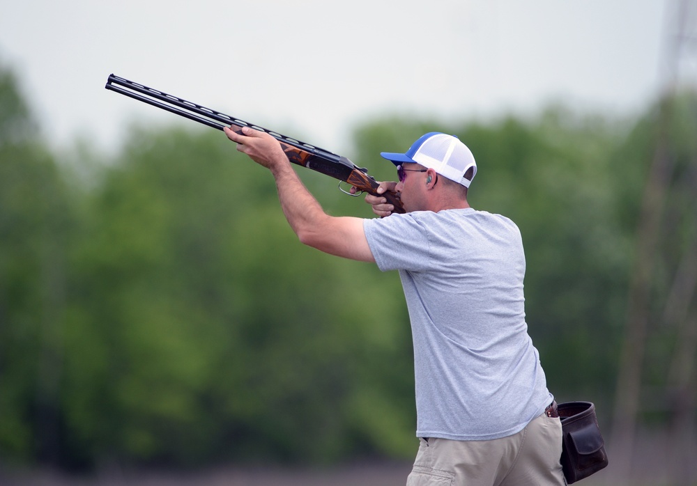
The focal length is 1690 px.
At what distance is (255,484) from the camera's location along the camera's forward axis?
6950cm

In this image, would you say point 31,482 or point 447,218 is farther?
point 31,482

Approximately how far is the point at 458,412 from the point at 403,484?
175 feet

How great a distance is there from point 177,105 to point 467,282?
101 inches

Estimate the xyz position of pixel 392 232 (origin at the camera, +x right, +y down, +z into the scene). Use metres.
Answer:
(0.20, -0.05, 7.80)

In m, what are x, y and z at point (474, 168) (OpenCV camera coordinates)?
(0.64, -0.37, 8.54)

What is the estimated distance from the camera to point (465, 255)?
7.79 metres

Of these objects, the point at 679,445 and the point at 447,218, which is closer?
the point at 447,218

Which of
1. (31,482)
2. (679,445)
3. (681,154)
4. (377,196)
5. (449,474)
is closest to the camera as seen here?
(449,474)

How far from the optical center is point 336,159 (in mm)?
9695

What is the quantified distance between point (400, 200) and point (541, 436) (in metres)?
1.89

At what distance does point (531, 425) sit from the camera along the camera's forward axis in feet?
26.1

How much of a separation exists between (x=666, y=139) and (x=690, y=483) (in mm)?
7608

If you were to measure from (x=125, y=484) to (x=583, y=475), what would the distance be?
68.5 m

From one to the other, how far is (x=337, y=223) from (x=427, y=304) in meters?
0.58

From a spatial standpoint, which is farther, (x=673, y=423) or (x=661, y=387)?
(x=661, y=387)

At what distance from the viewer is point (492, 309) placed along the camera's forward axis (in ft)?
25.6

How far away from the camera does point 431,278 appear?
25.8ft

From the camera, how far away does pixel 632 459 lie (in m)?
58.7

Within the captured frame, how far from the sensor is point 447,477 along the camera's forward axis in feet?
25.0

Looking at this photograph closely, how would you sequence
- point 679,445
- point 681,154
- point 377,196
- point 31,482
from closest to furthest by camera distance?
point 377,196, point 679,445, point 31,482, point 681,154

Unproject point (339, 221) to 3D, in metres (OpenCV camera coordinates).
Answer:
(-0.04, -0.10, 8.05)

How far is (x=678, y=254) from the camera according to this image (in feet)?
255
